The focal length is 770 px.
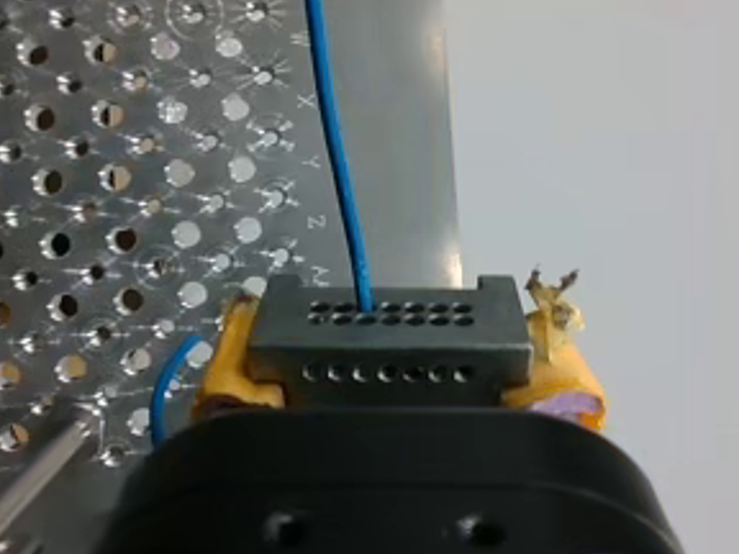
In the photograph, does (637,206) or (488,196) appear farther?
(637,206)

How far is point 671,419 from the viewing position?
0.344 metres

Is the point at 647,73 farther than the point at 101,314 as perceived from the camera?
Yes

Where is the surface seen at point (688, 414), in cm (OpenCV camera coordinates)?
(14.5, 6.2, 34.6)

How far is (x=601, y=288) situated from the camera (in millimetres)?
334

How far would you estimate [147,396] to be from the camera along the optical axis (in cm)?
26.8

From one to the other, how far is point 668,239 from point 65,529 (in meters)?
0.265

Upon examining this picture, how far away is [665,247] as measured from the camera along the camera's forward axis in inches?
13.23

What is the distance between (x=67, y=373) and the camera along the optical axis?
26.4 centimetres

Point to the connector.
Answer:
(386, 334)

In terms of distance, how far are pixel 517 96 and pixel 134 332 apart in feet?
0.535

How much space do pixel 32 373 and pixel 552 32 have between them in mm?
222

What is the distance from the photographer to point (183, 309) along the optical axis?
10.59 inches

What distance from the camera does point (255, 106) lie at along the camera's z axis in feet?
0.881

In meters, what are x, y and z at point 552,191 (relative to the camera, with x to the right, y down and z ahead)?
(0.071, -0.033, 0.299)

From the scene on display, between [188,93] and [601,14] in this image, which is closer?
[188,93]

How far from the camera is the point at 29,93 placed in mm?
258

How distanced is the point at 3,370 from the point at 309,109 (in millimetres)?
135
